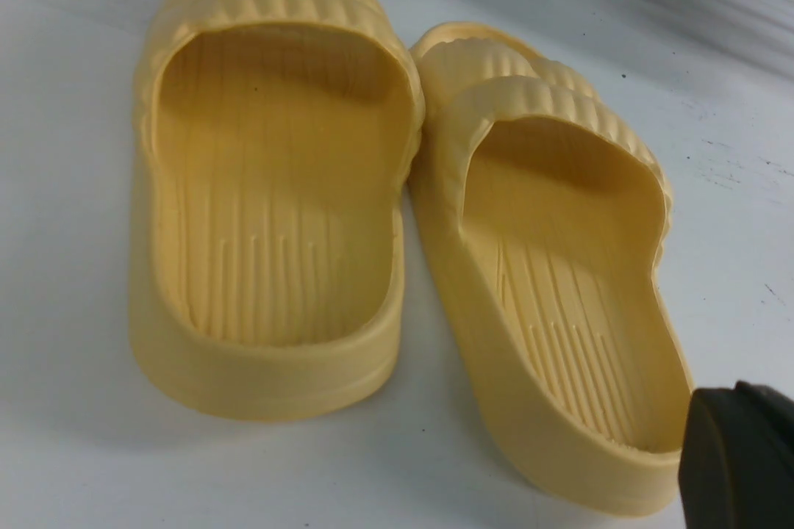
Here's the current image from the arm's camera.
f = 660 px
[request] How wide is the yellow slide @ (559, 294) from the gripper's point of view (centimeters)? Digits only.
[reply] 9.4
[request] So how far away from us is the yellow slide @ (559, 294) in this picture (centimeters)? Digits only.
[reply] 25.8
